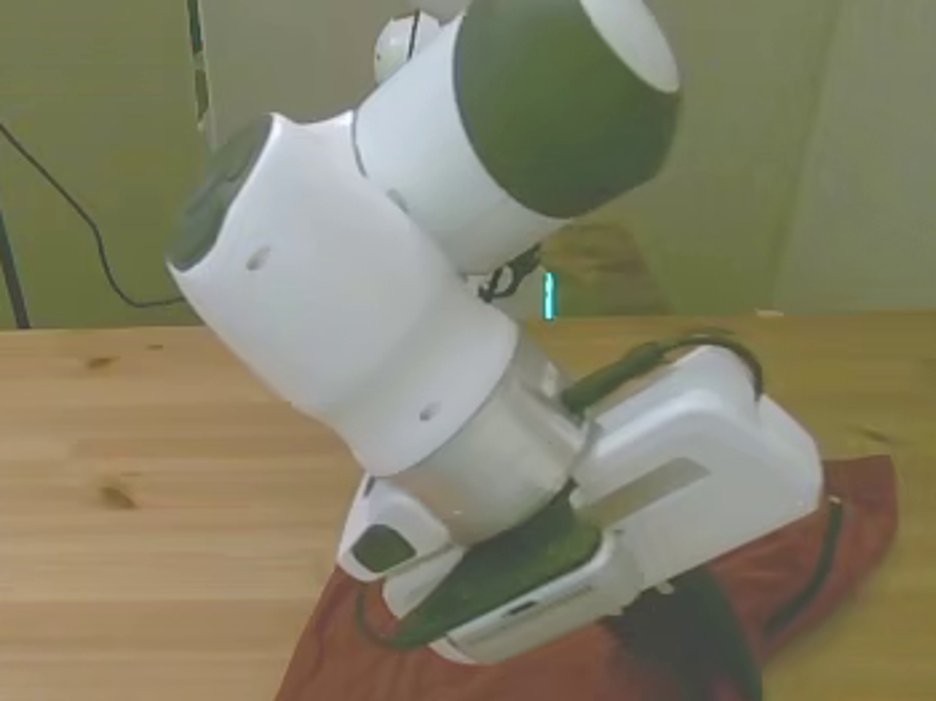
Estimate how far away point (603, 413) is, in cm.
42.5
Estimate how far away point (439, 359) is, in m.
0.397
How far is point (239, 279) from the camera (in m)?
0.381
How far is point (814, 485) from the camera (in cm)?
40.5
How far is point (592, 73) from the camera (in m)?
0.383
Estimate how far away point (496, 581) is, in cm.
47.9
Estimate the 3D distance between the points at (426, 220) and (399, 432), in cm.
9.1
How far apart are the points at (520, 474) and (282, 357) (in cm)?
10.3
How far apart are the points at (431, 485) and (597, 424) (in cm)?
7.5
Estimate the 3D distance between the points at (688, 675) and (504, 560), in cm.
11.0
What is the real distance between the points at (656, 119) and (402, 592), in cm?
23.3
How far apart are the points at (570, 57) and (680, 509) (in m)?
0.182
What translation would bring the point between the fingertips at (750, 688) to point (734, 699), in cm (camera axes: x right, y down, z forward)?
-1.1, 0.3, -0.9
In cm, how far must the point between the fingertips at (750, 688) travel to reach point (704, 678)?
3.1
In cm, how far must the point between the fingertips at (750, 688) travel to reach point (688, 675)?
3.7
